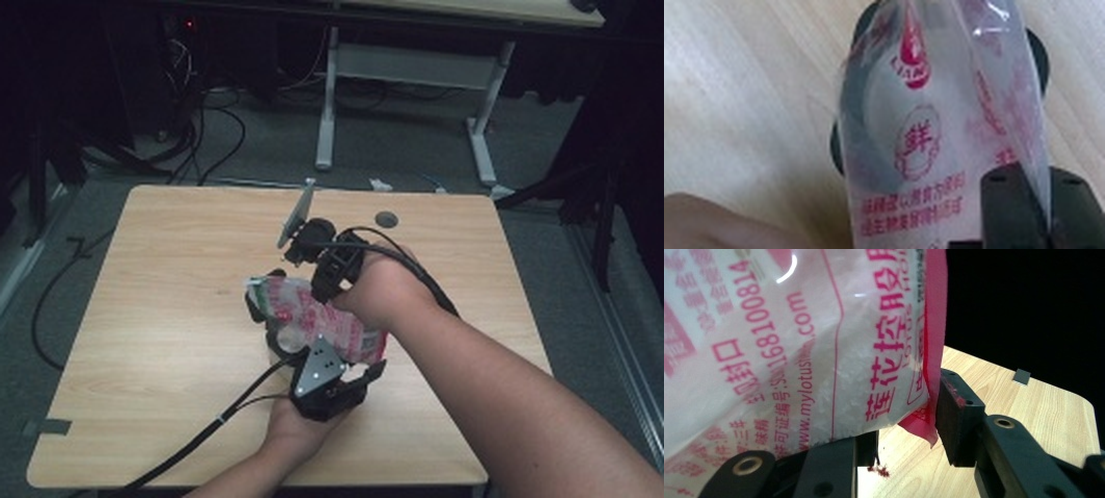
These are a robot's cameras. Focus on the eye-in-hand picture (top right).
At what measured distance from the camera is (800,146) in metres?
0.299

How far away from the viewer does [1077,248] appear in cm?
8.0

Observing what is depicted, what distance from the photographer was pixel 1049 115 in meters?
0.286

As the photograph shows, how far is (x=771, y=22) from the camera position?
0.302m

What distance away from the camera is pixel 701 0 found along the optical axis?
1.006 feet

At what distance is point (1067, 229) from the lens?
8.5cm

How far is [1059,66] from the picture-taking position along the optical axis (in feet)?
0.936

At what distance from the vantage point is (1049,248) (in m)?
0.083

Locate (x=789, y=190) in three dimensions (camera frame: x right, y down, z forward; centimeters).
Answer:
(-4.7, 3.5, 29.9)

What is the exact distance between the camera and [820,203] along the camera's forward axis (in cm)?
29.8

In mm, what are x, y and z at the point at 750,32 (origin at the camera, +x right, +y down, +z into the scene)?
(-64, -45, 304)
